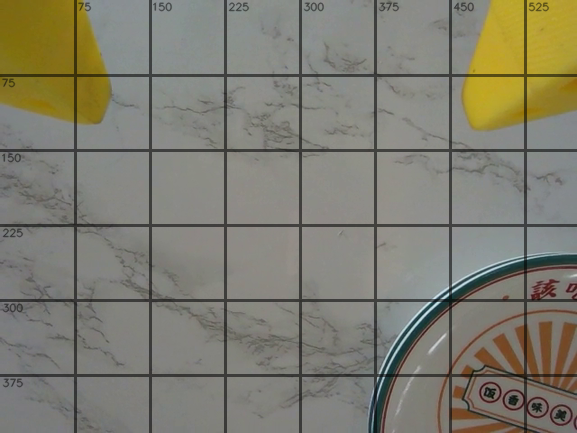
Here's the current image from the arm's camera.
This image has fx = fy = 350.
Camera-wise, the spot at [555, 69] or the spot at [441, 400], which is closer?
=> spot at [555, 69]
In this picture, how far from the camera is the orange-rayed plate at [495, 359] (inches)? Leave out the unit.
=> 7.9
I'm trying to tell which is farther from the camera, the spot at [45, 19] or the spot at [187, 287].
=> spot at [187, 287]
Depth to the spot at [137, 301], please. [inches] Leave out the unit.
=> 8.6
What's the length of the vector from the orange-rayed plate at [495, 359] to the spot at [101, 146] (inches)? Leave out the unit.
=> 10.3
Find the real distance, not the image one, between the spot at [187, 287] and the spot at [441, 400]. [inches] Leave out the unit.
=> 6.5
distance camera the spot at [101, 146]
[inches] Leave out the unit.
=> 8.3
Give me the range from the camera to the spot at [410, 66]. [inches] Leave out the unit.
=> 8.0
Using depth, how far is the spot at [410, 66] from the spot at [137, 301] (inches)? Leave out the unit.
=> 8.5
